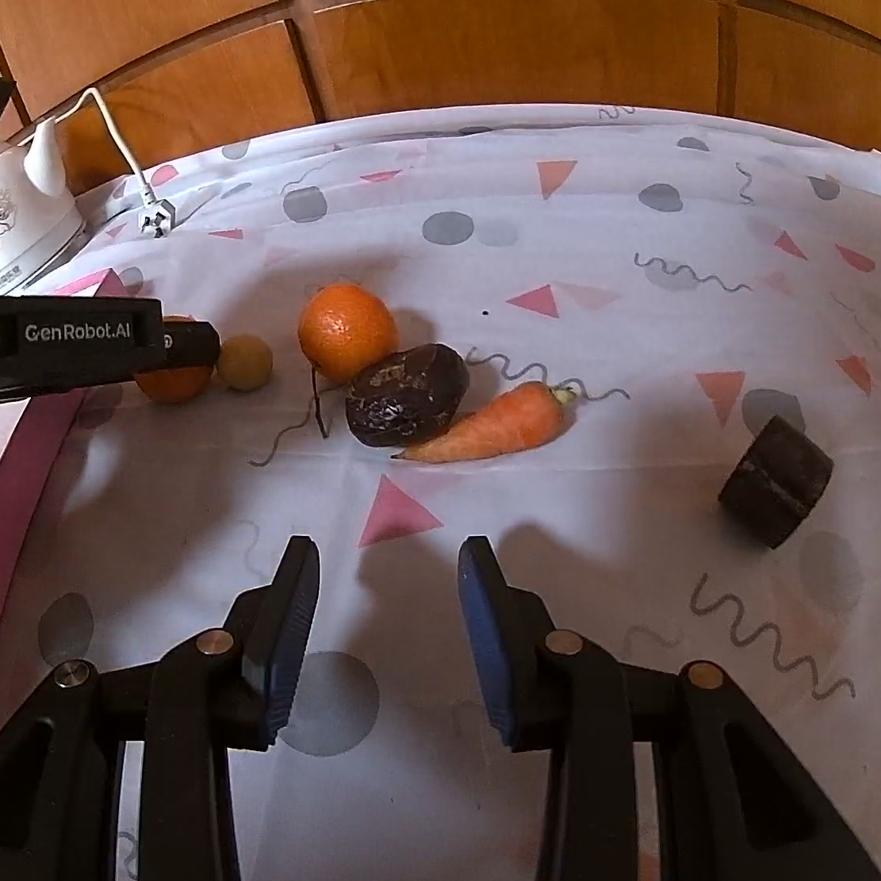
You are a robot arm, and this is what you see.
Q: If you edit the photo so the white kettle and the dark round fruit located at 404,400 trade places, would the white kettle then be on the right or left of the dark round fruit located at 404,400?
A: right
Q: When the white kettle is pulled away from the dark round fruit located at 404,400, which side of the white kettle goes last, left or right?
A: right
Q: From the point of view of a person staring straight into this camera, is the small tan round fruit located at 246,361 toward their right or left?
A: right
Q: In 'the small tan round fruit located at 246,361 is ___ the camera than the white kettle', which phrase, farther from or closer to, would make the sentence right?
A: closer to
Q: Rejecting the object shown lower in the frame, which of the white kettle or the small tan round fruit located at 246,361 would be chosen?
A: the white kettle
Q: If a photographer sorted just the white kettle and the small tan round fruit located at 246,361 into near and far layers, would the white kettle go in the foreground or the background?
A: the background
